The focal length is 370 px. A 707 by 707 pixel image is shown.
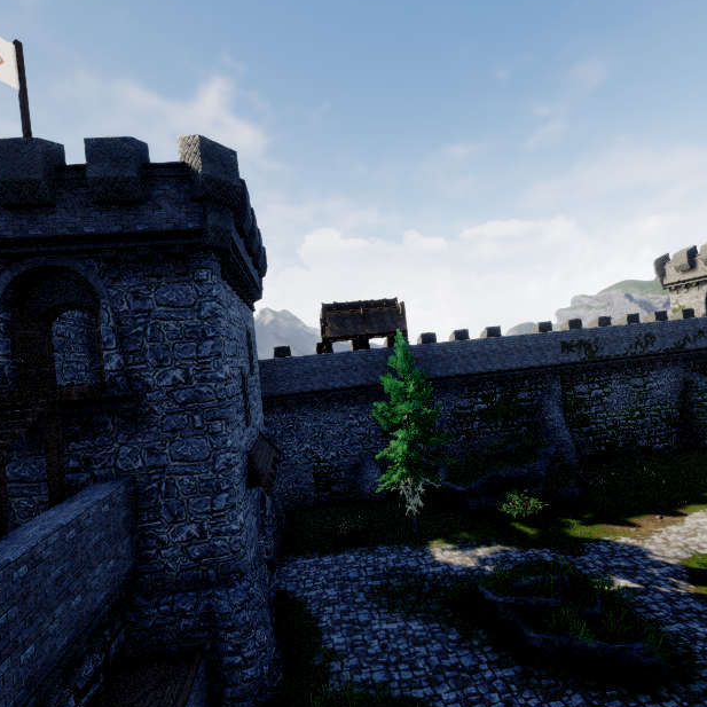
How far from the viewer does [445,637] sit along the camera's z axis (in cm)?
1239

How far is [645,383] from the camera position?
99.4ft

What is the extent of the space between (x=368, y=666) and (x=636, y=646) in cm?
762

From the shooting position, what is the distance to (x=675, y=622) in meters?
11.8

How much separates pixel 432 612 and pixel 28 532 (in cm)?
1300

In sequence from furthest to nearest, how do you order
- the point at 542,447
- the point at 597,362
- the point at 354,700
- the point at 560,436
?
the point at 597,362, the point at 560,436, the point at 542,447, the point at 354,700

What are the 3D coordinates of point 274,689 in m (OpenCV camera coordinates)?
(-2.36, 10.01, 10.88)

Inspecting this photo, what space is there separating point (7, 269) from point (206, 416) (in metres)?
7.37

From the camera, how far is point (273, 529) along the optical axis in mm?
19667

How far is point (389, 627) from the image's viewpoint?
42.7 feet

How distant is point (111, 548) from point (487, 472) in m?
19.3

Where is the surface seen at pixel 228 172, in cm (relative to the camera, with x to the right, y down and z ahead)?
(-400, -579, 1170)

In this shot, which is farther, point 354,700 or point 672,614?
point 672,614

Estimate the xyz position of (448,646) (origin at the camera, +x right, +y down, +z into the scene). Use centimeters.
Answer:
(310, 957, 1197)

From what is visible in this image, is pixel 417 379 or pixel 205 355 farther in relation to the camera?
pixel 417 379

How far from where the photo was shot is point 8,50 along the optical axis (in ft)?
37.4

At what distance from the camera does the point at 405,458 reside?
1929 centimetres

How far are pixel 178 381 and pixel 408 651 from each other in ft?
37.6

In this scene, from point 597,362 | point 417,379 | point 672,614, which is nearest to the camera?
point 672,614

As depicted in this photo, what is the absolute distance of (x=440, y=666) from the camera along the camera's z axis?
11222mm

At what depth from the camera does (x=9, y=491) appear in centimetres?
1089

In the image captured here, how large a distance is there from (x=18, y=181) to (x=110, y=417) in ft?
23.6
